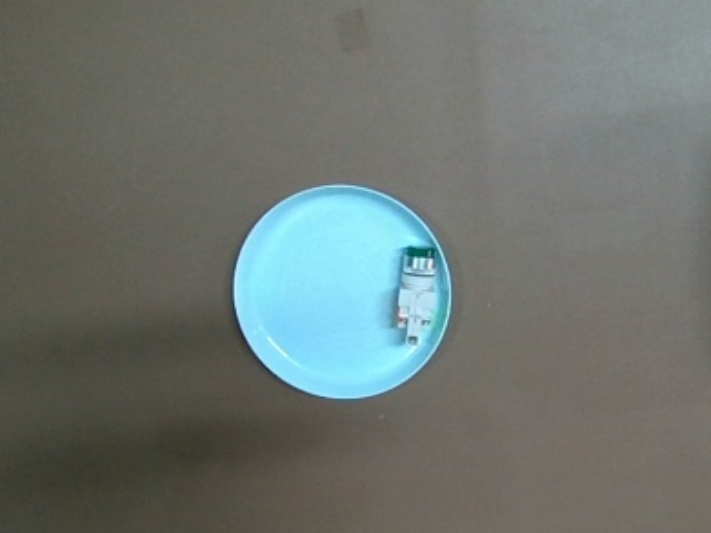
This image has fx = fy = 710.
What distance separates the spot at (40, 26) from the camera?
61.1 centimetres
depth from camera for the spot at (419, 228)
59.4 centimetres
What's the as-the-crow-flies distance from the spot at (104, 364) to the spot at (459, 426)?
32.5 centimetres
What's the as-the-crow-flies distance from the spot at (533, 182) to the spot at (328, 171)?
17.3 centimetres
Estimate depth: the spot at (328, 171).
60.5 centimetres
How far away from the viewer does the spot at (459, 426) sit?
62.7 centimetres
